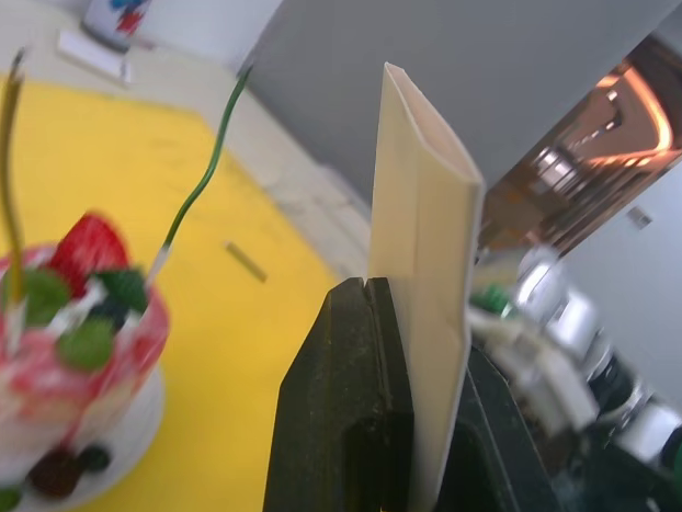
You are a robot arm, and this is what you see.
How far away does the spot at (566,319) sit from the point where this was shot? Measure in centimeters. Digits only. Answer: 31.0
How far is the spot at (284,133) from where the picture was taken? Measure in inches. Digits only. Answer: 32.2
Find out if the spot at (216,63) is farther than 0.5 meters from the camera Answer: Yes.
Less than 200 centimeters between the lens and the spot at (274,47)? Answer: Yes.
